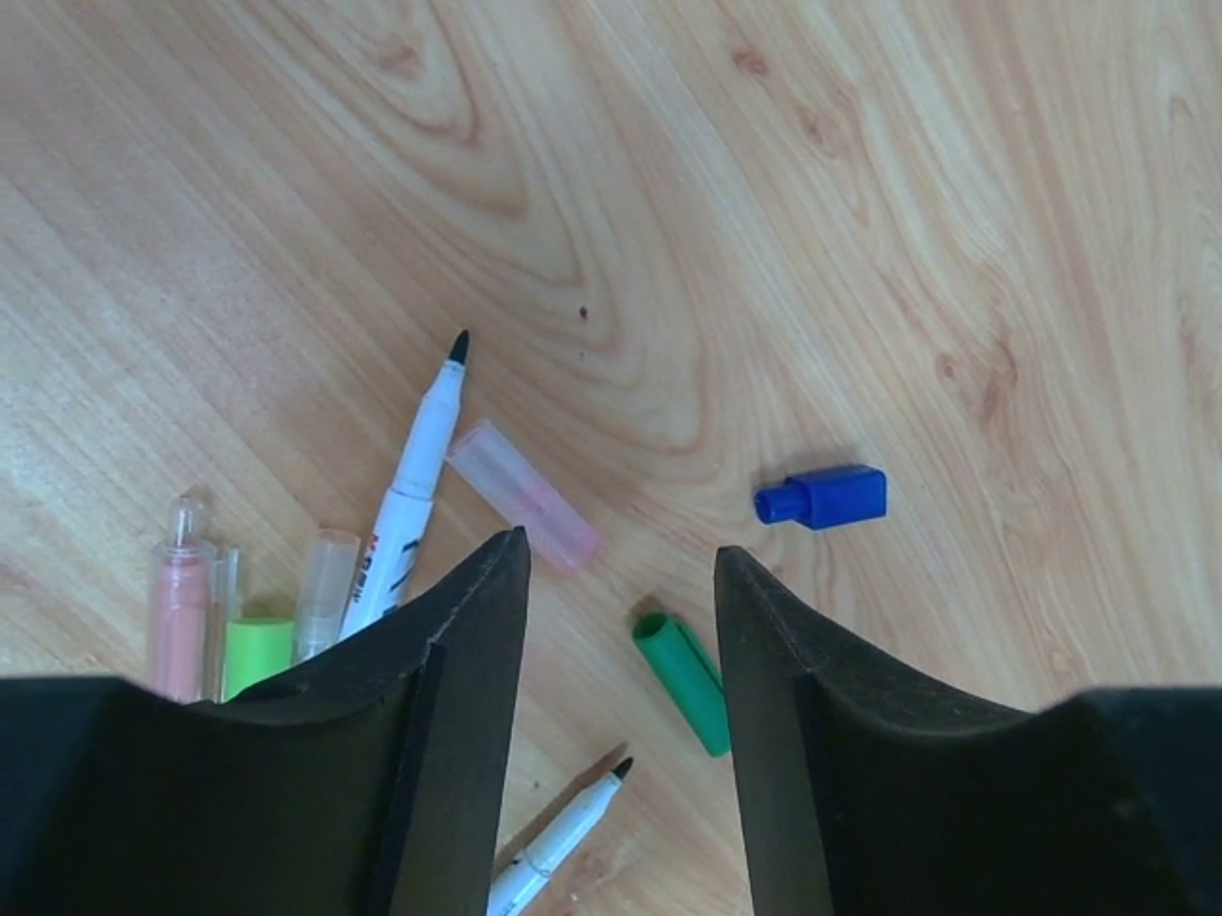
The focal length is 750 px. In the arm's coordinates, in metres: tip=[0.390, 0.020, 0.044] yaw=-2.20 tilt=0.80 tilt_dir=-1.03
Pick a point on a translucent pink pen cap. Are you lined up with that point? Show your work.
Translucent pink pen cap: pixel (485, 458)
Where the gripper would land if lowered straight down: (582, 530)
Error right in the picture: about -0.022 m
Error up in the picture: about 0.018 m
Picture right, in the arm's axes = (cos(yaw), sin(yaw)) = (cos(-2.20), sin(-2.20)) = (-0.589, -0.808)
Picture up, in the arm's axes = (-sin(yaw), cos(yaw)) = (0.808, -0.589)
Move = error right * picture right + error up * picture up = -0.022 * (-0.589, -0.808) + 0.018 * (0.808, -0.589) = (0.028, 0.007) m
Target = tip + move = (0.390, 0.020) + (0.028, 0.007) = (0.418, 0.027) m
Length of the move = sqrt(0.028^2 + 0.007^2) = 0.029 m
Lined up (within 0.02 m)? 0.029 >= 0.02, so no
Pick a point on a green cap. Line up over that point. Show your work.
Green cap: pixel (256, 640)
Where the gripper would land if lowered straight down: (582, 530)
Error right in the picture: about -0.068 m
Error up in the picture: about -0.017 m
Picture right, in the arm's axes = (cos(yaw), sin(yaw)) = (cos(-2.20), sin(-2.20)) = (-0.589, -0.808)
Picture up, in the arm's axes = (-sin(yaw), cos(yaw)) = (0.808, -0.589)
Move = error right * picture right + error up * picture up = -0.068 * (-0.589, -0.808) + (-0.017) * (0.808, -0.589) = (0.026, 0.065) m
Target = tip + move = (0.390, 0.020) + (0.026, 0.065) = (0.416, 0.085) m
Length of the move = sqrt(0.026^2 + 0.065^2) = 0.070 m
Already lined up (within 0.02 m)? 0.070 >= 0.02, so no
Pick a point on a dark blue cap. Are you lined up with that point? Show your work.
Dark blue cap: pixel (833, 497)
Where the gripper would land if lowered straight down: (582, 530)
Error right in the picture: about 0.064 m
Error up in the picture: about 0.006 m
Picture right, in the arm's axes = (cos(yaw), sin(yaw)) = (cos(-2.20), sin(-2.20)) = (-0.589, -0.808)
Picture up, in the arm's axes = (-sin(yaw), cos(yaw)) = (0.808, -0.589)
Move = error right * picture right + error up * picture up = 0.064 * (-0.589, -0.808) + 0.006 * (0.808, -0.589) = (-0.033, -0.055) m
Target = tip + move = (0.390, 0.020) + (-0.033, -0.055) = (0.357, -0.035) m
Length of the move = sqrt((-0.033)^2 + (-0.055)^2) = 0.064 m
Lined up (within 0.02 m)? 0.064 >= 0.02, so no
